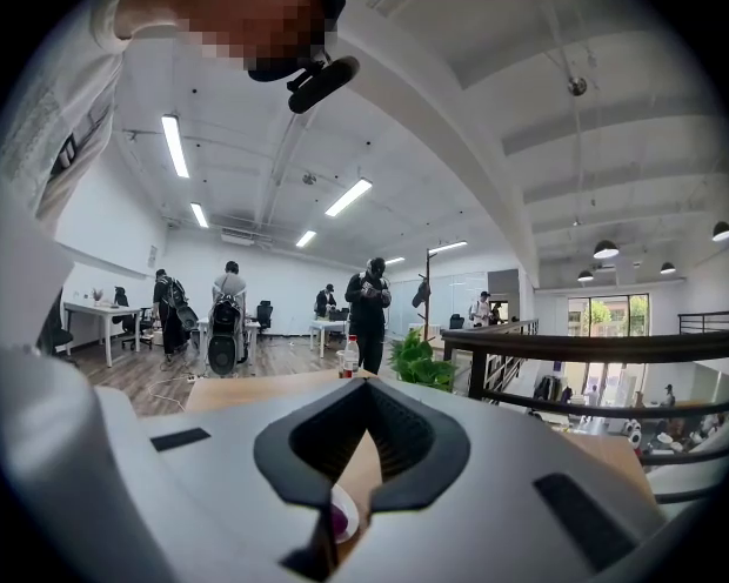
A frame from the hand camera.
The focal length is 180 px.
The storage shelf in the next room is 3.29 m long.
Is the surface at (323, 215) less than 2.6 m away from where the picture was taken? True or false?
False
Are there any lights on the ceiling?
Yes, there are lights on the ceiling.
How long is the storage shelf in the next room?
3.29 m
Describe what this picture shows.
A fisheye view past a gripper's dark jaws shows a white-walled office with people standing near desks, a leafy plant, a bottle with a red cap, and a dark railing overlooking a lower floor.
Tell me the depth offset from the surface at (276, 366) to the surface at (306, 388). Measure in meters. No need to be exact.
-2.1 m
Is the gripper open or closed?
It looks partly open.
